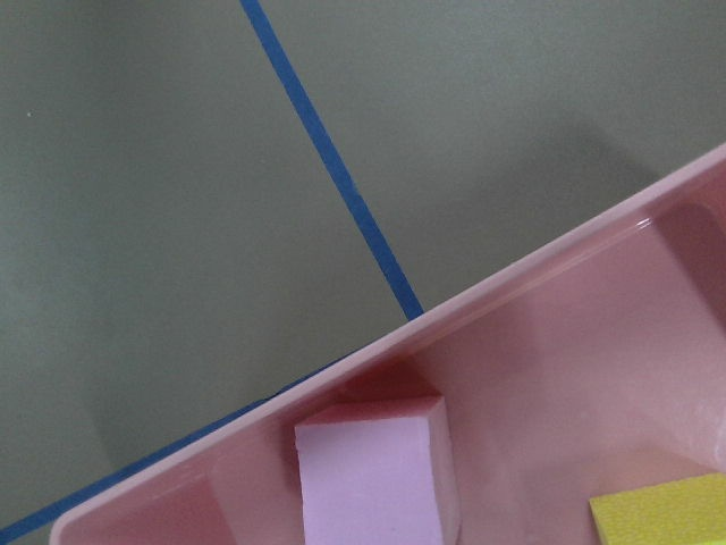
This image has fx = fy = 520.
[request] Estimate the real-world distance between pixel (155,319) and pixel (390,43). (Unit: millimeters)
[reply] 217
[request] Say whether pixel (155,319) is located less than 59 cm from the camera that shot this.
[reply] yes
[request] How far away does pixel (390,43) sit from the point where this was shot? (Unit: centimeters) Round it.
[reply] 30
